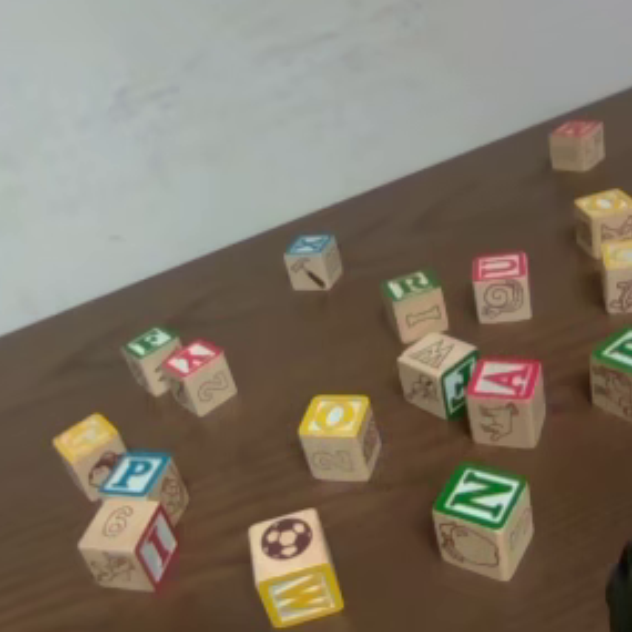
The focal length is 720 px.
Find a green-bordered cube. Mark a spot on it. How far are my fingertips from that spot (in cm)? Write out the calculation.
Where the fingertips would meet: at (248, 579), depth ≈ 9.5 cm
Green-bordered cube: at (484, 526), depth ≈ 26.9 cm
Forward = object depth - fingertip depth = 26.9 - 9.5 = 17.4 cm
Right of the fingertips ≈ 8.7 cm
Down from the fingertips ≈ 4.2 cm
Total distance = √(forward² + right² + down²) = √(17.4² + 8.7² + 4.2²) = 19.9 cm
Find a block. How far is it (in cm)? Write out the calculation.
Position in the image: (291, 564)
Edges: (279, 519), (307, 621)
Size in pixels = √((307 - 279)² + (621 - 519)²) = 106 px
Real size ≈ 4.2 cm
Depth = focal length · real size / size in pixels = 720 · 4.2 / 106 = 28.5 cm
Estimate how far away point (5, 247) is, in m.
0.589
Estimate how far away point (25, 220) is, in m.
0.585
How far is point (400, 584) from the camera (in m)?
0.293
